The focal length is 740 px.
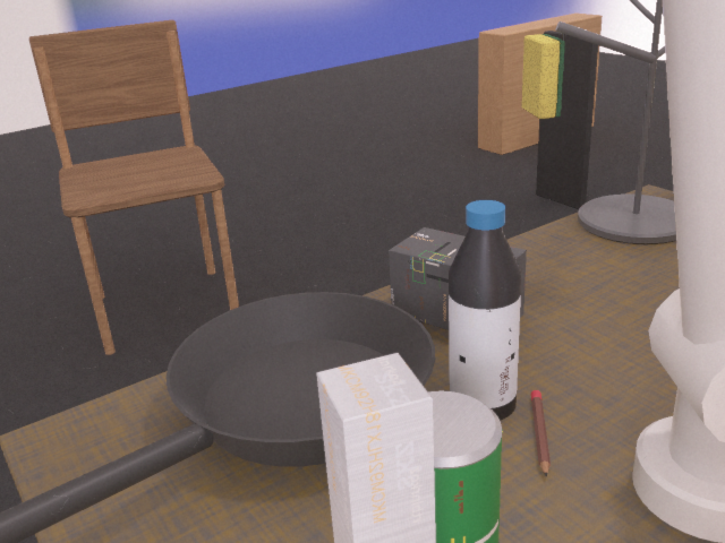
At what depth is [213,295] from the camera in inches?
95.48

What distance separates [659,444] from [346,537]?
0.282 meters

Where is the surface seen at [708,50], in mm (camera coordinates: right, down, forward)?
(177, -113, 381)

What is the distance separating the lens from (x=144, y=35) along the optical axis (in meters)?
2.193

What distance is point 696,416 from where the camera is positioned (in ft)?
1.628

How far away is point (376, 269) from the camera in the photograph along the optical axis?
8.286ft

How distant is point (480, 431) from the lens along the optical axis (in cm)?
45.3

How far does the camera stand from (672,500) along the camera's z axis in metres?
0.507

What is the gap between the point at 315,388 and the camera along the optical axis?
2.247 ft

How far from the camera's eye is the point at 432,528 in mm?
373

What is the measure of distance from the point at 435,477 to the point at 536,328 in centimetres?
36.0

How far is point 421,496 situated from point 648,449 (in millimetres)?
253

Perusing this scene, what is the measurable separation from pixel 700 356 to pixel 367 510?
0.245 meters

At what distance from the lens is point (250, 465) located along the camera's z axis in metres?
0.601

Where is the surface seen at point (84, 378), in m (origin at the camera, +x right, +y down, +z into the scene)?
(-0.771, 0.297, 2.029)

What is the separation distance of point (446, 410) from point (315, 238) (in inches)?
92.39

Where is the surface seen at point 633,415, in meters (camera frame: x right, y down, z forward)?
(0.230, 0.122, 0.630)

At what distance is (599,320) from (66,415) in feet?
1.755
